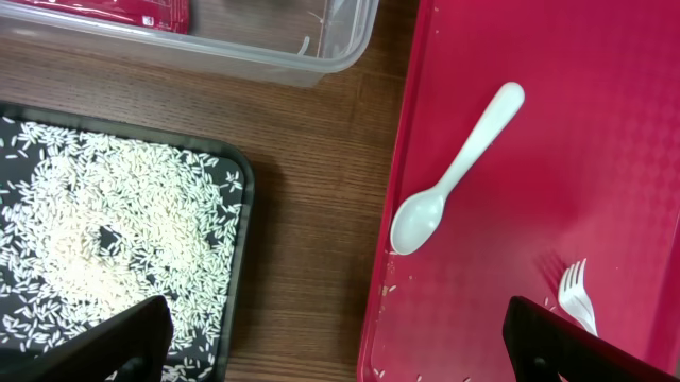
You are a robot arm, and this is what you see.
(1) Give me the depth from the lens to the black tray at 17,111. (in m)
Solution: ~0.210 m
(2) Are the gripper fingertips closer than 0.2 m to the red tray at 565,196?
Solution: no
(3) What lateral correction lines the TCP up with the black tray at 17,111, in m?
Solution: 0.199 m to the left
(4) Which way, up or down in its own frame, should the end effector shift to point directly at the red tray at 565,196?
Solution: down
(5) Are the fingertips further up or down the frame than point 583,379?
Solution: up
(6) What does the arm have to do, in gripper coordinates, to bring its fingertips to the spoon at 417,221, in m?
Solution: 0.058 m to the right, 0.062 m down, 0.154 m forward
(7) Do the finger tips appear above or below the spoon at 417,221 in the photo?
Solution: below
